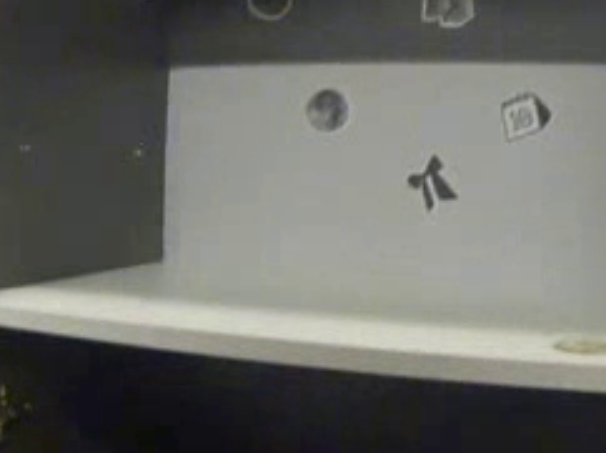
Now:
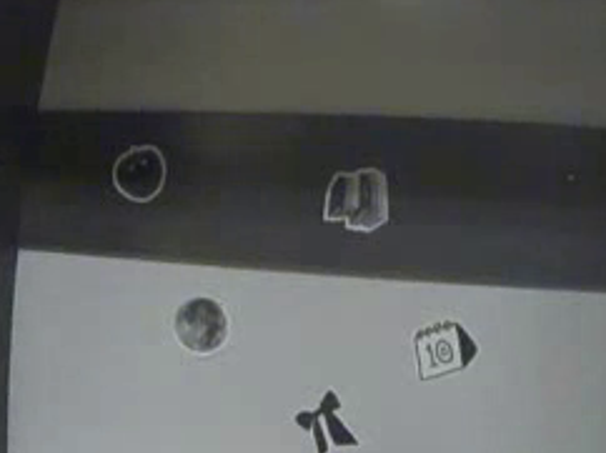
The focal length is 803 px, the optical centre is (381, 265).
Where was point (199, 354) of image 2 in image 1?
[325, 133]
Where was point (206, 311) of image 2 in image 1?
[331, 99]
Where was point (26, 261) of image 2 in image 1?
[178, 74]
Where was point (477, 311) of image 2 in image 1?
[550, 85]
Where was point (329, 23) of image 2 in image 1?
out of view
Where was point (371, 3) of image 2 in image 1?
out of view
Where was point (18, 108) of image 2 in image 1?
out of view
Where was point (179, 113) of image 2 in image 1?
out of view
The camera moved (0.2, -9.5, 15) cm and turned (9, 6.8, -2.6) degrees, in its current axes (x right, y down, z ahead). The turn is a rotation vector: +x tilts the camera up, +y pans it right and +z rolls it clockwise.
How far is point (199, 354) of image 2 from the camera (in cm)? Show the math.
In image 1: (325, 133)
Lens distortion: too large to triangulate
Depth ≈ 56.8 cm
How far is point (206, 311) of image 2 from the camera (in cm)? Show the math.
In image 1: (331, 99)
Lens distortion: too large to triangulate
Depth ≈ 56.9 cm
